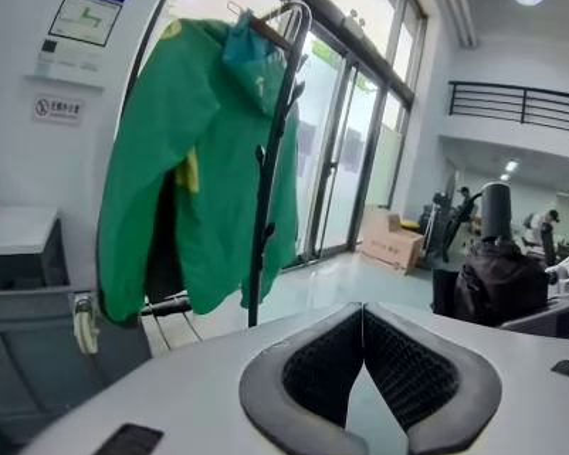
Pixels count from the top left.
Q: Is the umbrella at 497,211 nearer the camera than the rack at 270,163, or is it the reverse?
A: Looks like the umbrella.
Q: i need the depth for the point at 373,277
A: Close to 237.8 centimetres.
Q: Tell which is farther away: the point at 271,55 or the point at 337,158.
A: The point at 337,158 is farther.
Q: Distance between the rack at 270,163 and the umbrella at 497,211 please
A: Just about 39.9 centimetres.
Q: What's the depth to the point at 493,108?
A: It's roughly 237.3 centimetres from the lens.
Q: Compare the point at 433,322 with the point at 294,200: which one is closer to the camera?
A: The point at 433,322 is closer.
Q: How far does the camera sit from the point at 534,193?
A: It's 251.6 centimetres away.
